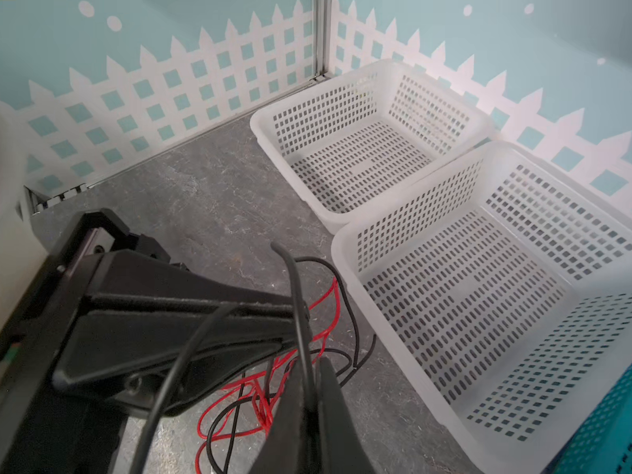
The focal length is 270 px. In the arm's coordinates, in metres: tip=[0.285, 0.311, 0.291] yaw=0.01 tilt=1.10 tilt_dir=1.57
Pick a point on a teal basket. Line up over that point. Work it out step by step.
Teal basket: pixel (628, 435)
Going straight down, the gripper lands at: (310, 423)
Gap right in the image: about 0.274 m
Gap up in the image: about -0.011 m
Image right, in the arm's axes = (cos(yaw), sin(yaw)) = (cos(0.01), sin(0.01)) = (1.000, 0.010)
Image up, in the arm's axes = (-sin(yaw), cos(yaw)) = (-0.010, 1.000)
Move = gap right * image right + gap up * image up = 0.274 * (1.000, 0.010) + (-0.011) * (-0.010, 1.000) = (0.274, -0.008) m
Goal = tip + move = (0.285, 0.311) + (0.274, -0.008) = (0.559, 0.303) m
Length of the move = sqrt(0.274^2 + (-0.008)^2) = 0.274 m
Lined up already (within 0.02 m)? 0.274 >= 0.02, so no
